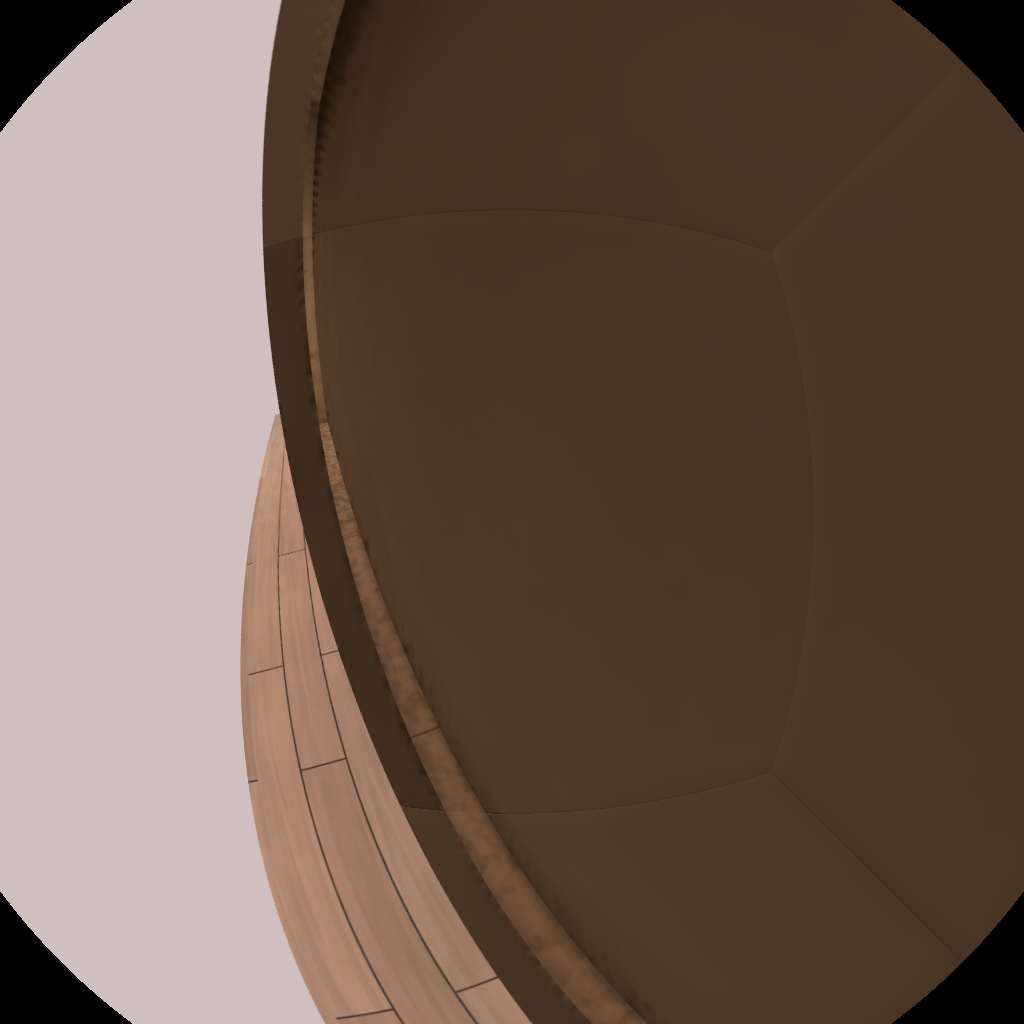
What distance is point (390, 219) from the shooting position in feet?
0.851

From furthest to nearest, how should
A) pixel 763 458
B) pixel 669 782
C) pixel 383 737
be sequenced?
pixel 669 782 > pixel 763 458 > pixel 383 737

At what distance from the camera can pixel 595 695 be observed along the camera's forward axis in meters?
0.152

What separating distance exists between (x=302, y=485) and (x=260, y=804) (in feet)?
3.579

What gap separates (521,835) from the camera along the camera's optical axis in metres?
0.408

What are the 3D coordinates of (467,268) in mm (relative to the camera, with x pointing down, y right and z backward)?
(-119, -22, -161)

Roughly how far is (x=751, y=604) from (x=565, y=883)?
0.463 meters

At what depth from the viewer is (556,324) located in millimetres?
118

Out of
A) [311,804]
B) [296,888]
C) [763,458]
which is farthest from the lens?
[311,804]

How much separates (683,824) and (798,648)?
0.350 ft

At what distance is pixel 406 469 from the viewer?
0.376 m

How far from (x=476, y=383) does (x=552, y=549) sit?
90 mm

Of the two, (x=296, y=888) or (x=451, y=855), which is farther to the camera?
(x=296, y=888)

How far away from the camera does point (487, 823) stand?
65.2 centimetres

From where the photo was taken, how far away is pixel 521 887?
51.8 centimetres

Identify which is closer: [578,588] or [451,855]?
[451,855]

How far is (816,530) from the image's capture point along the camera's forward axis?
6.0 centimetres

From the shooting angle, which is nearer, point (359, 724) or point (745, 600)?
point (745, 600)

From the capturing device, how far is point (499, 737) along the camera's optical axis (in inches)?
12.91

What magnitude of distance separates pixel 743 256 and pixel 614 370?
50mm

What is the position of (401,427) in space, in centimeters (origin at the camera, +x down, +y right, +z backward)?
(-8.2, -10.7, -35.6)

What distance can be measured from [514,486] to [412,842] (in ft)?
2.853

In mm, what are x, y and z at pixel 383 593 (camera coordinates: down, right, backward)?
(264, -415, -1177)
